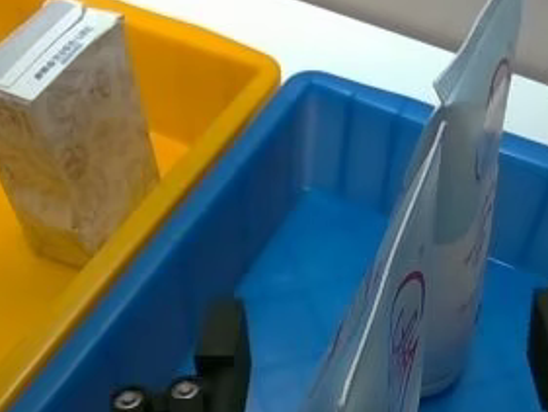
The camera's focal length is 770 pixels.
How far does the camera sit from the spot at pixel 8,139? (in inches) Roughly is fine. 12in
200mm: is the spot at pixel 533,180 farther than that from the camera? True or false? True
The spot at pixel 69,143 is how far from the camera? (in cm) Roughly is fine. 30cm
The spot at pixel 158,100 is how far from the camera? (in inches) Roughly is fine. 16in
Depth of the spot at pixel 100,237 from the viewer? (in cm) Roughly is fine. 34cm
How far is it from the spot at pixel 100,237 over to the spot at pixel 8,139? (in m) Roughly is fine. 0.06m
